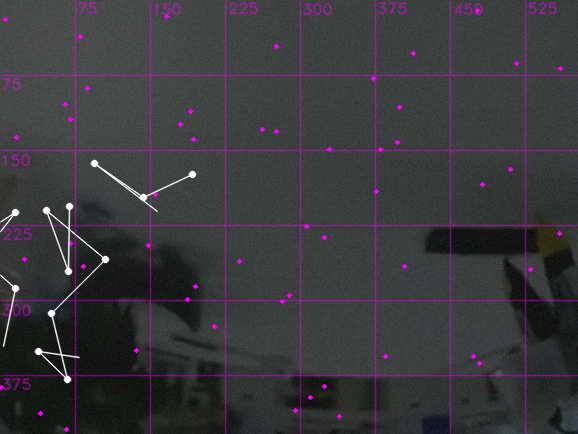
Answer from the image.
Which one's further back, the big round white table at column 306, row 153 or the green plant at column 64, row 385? The green plant lies farther out.
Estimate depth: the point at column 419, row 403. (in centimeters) About 227.6 centimeters from the camera.
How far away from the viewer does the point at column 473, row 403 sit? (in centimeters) 223.4 centimeters.
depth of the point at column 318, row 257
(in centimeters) Its depth is about 42.3 centimeters.
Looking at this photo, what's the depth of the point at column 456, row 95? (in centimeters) Roughly 22.4 centimeters.
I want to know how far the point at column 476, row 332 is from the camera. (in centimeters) Looks like 63.8 centimeters.
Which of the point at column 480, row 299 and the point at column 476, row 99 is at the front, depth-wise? That's the point at column 476, row 99.
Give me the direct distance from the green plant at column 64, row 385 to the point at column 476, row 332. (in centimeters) It's about 69.3 centimeters.
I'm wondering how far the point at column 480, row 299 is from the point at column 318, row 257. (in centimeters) Roughly 27.4 centimeters.
